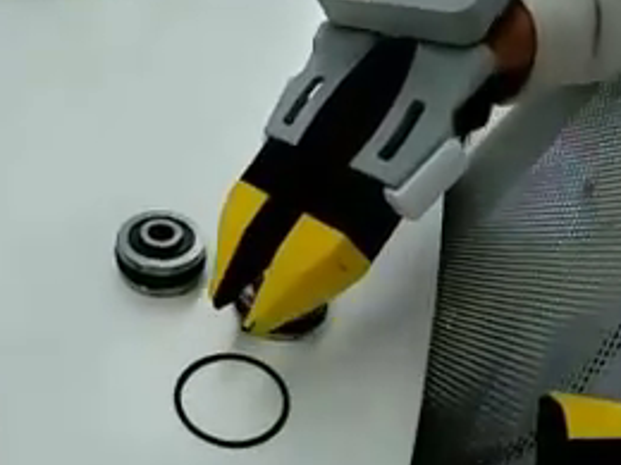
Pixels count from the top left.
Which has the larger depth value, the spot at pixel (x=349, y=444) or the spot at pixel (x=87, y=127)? the spot at pixel (x=87, y=127)
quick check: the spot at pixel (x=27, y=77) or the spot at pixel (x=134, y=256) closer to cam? the spot at pixel (x=134, y=256)
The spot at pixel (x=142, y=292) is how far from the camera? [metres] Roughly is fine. 0.23 m
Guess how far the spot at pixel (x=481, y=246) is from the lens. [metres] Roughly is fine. 0.32 m
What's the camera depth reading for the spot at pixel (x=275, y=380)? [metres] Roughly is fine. 0.20 m
